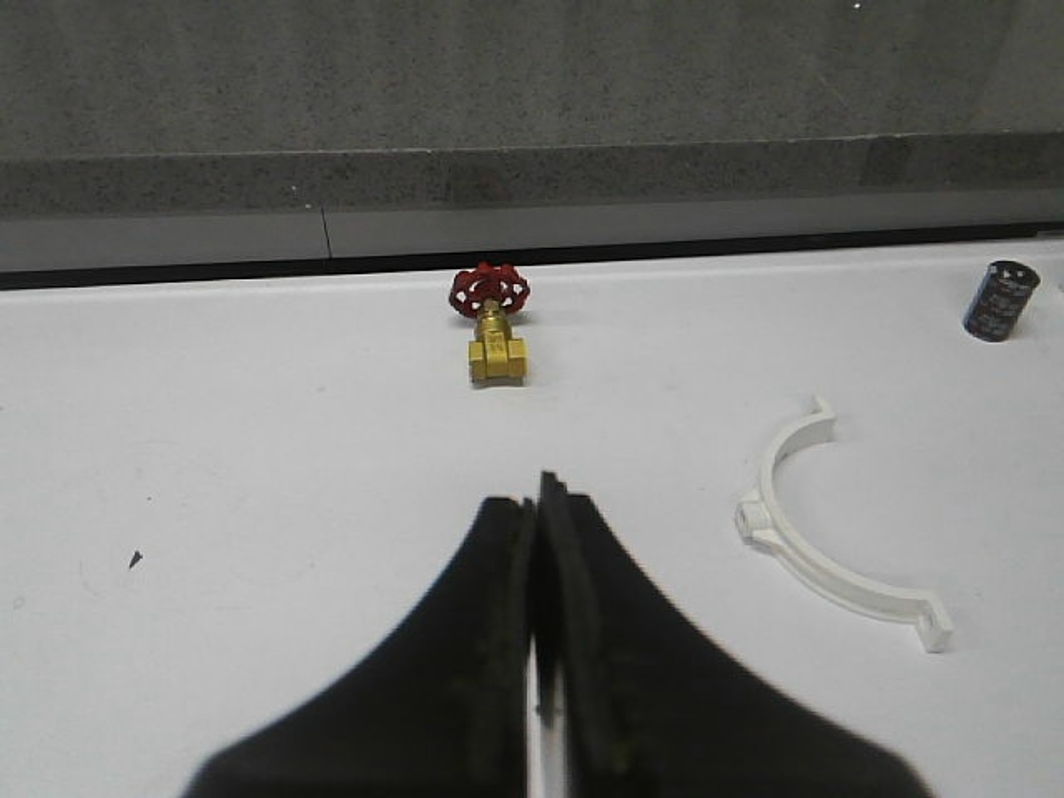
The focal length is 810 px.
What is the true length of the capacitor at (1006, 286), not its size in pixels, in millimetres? ~52 mm
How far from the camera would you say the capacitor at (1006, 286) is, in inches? ~20 in
